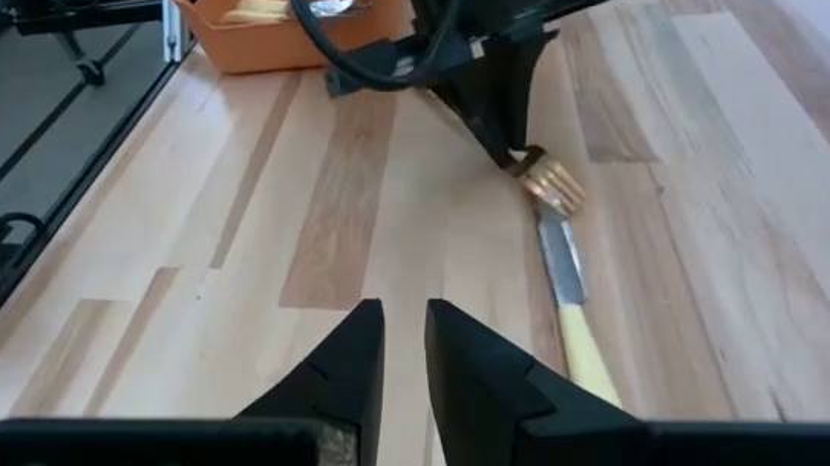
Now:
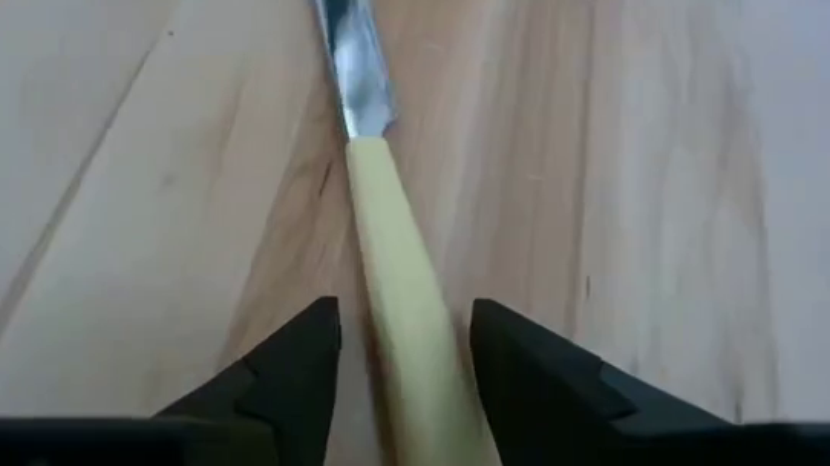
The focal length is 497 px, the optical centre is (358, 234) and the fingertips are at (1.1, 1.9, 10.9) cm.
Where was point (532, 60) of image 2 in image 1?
[636, 240]
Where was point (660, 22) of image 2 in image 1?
[705, 198]
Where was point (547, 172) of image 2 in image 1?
[671, 297]
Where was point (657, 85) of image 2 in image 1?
[719, 234]
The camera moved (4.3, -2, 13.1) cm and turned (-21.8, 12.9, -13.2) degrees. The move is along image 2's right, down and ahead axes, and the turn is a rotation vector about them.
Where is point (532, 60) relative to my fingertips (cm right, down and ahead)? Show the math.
In image 1: (636, 240)
Lens distortion: too large to triangulate
Estimated depth: about 14.9 cm
Right of the camera = (x - centre x) * depth / focal length = (532 - 358) * 14.9 / 497 = 5.2 cm
Down from the camera = (y - centre y) * depth / focal length = (60 - 234) * 14.9 / 497 = -5.2 cm
From the fingertips = (right, down, depth) - fingertips = (5.2, -5.2, 14.9) - (1.1, 1.9, 10.9) = (4.1, -7.1, 4.0) cm
Would the fingertips close on that exact spot? no
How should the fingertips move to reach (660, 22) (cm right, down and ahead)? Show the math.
In image 1: (705, 198)
Lens distortion: small
With the camera's turn undone = (705, 198) rotated by (21.8, -12.9, 13.2) degrees = (596, 79)
Disparity in x = 596 - 660 = -64 px
Pixels from centre = 596 - 358 = 238 px
Depth = (focal length * move right - pixels from centre * move ahead) / disparity = (497 * 4.3 - 238 * 13.1) / (-64) = (2137.1 - 3117.8) / (-64) = -980.7 / (-64) = 15.3 cm
Right of the camera = (x - centre x) * depth / focal length = (660 - 358) * 15.3 / 497 = 9.3 cm
Down from the camera = (y - centre y) * depth / focal length = (22 - 234) * 15.3 / 497 = -6.5 cm
From the fingertips = (right, down, depth) - fingertips = (9.3, -6.5, 15.3) - (1.1, 1.9, 10.9) = (8.2, -8.4, 4.4) cm
Would the fingertips close on that exact spot? no
